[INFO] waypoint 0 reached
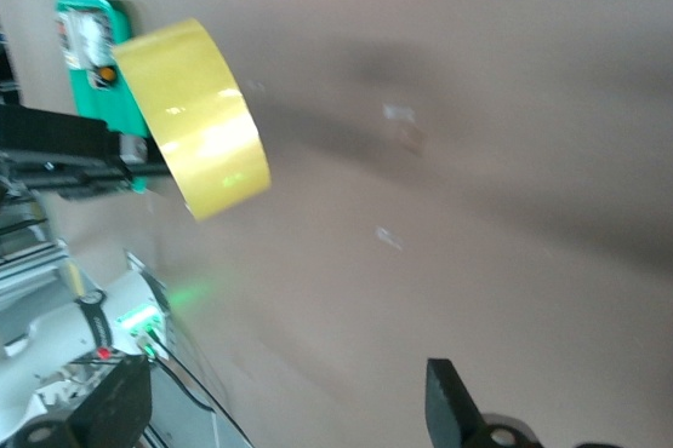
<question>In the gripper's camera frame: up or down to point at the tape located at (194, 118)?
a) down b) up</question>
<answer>b)</answer>
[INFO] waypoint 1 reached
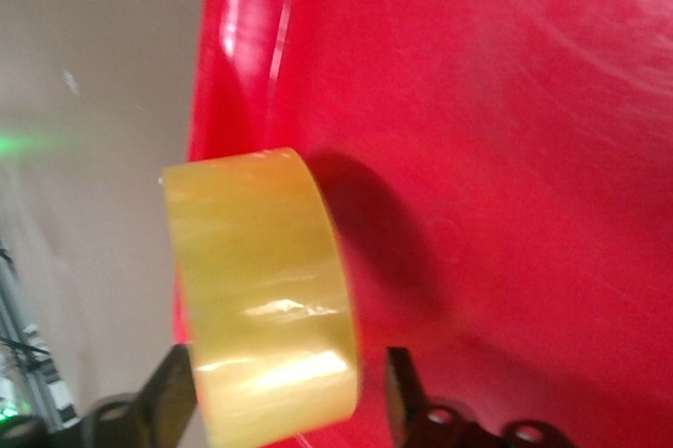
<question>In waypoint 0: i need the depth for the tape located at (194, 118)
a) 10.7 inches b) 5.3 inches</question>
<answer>a)</answer>
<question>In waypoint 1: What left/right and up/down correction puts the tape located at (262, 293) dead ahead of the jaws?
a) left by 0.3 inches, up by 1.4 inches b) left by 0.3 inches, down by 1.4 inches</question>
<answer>a)</answer>
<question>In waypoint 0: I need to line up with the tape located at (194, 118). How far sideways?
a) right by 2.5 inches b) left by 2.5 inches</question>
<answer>b)</answer>
